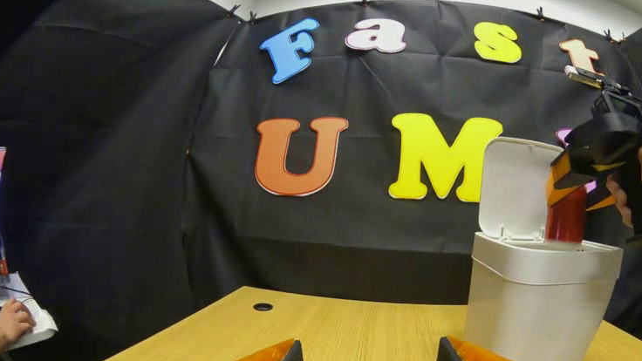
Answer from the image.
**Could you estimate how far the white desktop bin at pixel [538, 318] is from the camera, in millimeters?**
200 mm, roughly.

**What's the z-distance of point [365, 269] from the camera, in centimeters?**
Somewhere near 69.7 cm.

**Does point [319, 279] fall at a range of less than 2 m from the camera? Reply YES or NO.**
YES

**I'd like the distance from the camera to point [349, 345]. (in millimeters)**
Close to 441 mm.

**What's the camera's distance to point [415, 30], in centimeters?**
86.3 cm, roughly.

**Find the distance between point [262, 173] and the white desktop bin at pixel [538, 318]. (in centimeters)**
79.2 cm or so.

